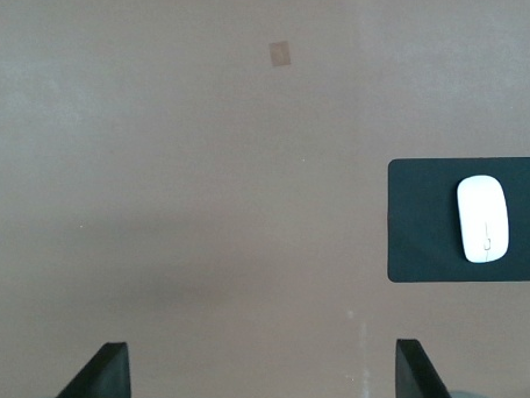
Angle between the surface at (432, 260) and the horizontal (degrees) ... 0 deg
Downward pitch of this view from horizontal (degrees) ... 79 deg
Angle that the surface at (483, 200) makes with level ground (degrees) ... 12 deg
